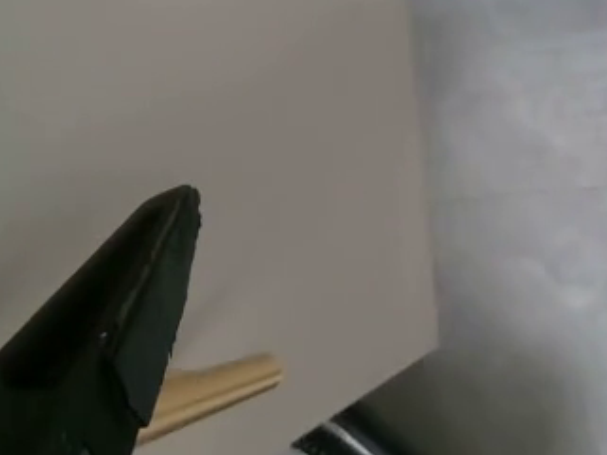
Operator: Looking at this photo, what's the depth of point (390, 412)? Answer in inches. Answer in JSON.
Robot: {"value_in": 29.4}
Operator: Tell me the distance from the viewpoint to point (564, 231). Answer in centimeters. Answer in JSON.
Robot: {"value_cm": 67.2}
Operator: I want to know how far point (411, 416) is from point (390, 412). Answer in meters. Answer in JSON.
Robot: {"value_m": 0.027}
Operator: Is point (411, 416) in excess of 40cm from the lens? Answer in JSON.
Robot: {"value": true}
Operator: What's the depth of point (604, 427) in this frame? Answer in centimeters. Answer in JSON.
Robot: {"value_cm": 64.5}
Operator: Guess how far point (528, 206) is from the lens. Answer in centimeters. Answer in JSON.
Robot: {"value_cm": 68.7}
